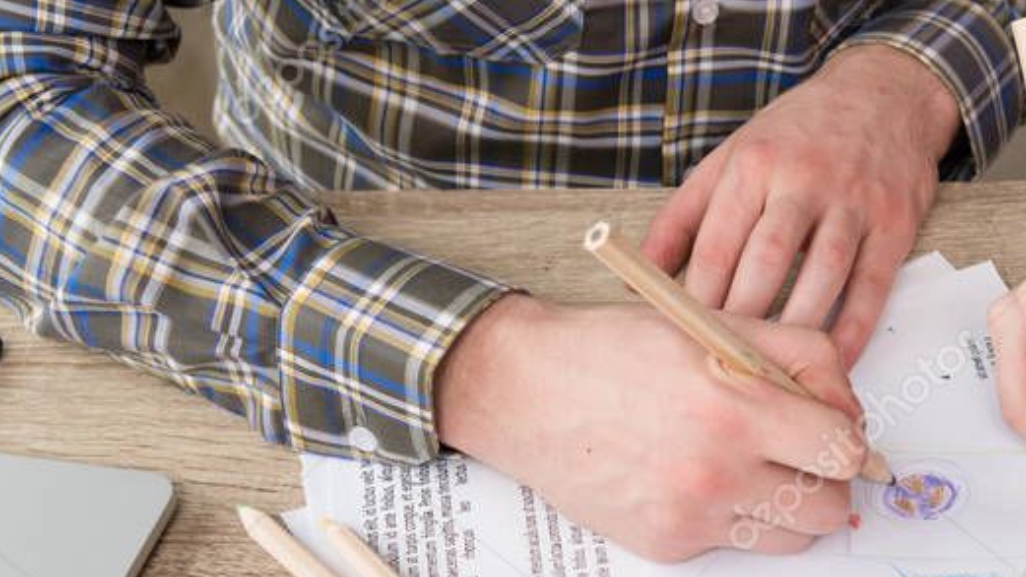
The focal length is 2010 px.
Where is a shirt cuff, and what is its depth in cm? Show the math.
Pixel: (371, 347)
Edge pixels: (323, 451), (418, 255)
Apparent size = sqrt((418 - 323)^2 + (451 - 255)^2) = 218 px
Physical size: about 7.9 cm
Distance from the camera = focal length * physical size / apparent size = 2010 * 7.9 / 218 = 72.8 cm
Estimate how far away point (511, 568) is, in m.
0.695
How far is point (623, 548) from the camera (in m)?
0.700
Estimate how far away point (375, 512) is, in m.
0.717
